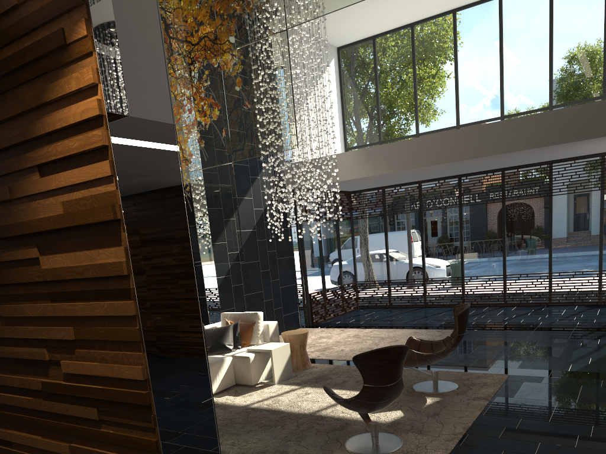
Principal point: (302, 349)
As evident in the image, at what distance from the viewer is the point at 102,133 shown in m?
1.65

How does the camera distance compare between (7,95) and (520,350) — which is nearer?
(7,95)

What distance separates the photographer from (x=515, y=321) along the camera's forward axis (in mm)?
9049

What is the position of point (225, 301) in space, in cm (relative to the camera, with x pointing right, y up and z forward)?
(-131, 81, 861)

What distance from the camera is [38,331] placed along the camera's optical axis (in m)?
2.11

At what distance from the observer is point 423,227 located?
11381 mm

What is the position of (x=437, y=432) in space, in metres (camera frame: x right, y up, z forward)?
(1.17, -0.72, 4.45)

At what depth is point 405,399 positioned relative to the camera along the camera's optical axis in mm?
5390

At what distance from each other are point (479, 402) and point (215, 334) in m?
3.39

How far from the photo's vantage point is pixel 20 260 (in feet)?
6.90

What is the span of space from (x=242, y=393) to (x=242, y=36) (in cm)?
416

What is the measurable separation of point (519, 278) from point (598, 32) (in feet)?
14.6

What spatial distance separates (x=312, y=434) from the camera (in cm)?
468

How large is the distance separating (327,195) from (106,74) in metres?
9.85

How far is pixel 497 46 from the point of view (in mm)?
9826

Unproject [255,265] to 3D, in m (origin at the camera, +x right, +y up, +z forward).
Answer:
(-0.87, 1.52, 9.27)

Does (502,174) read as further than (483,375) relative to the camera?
Yes

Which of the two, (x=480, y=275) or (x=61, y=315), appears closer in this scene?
(x=61, y=315)

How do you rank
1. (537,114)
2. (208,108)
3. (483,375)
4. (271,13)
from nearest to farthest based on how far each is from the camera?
1. (271,13)
2. (208,108)
3. (483,375)
4. (537,114)

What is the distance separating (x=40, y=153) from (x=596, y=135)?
26.2 ft

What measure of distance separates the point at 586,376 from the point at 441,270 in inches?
242

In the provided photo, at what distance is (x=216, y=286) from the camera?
331 inches

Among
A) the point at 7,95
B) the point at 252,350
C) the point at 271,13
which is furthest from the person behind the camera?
the point at 252,350
